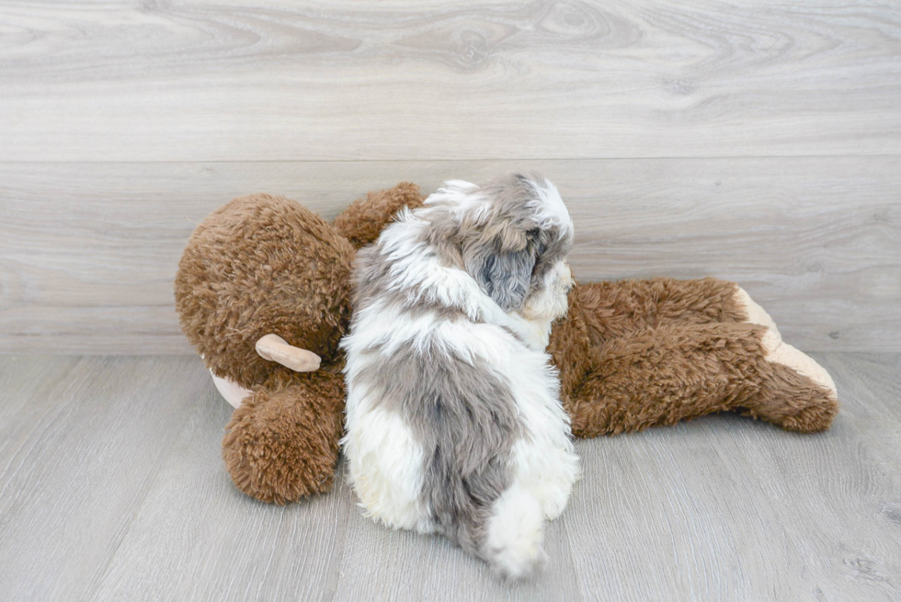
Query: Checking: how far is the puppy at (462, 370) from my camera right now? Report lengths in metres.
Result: 0.598 meters
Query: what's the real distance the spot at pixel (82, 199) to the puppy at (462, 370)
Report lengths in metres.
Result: 0.459 meters
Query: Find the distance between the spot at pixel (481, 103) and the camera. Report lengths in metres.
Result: 0.754 meters
